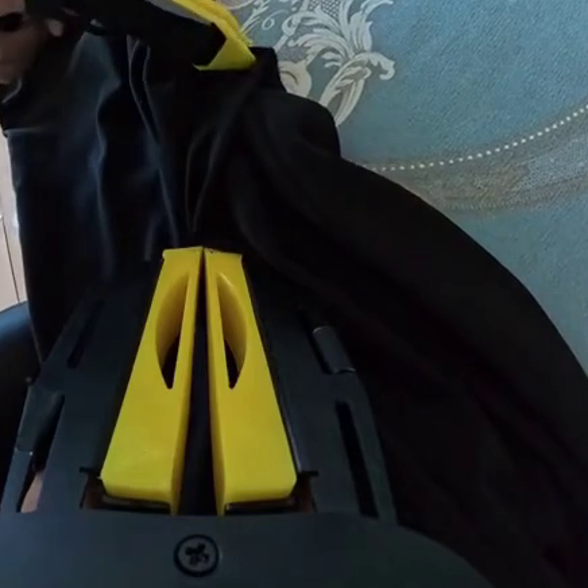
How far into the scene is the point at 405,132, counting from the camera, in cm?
The point at 405,132 is at a depth of 15.7 centimetres.

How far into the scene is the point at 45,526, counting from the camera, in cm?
The point at 45,526 is at a depth of 4.2 centimetres.

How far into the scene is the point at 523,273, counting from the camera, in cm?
The point at 523,273 is at a depth of 13.2 centimetres.

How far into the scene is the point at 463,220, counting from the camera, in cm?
The point at 463,220 is at a depth of 14.4 centimetres.

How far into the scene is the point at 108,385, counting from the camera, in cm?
The point at 108,385 is at a depth of 7.1 centimetres.

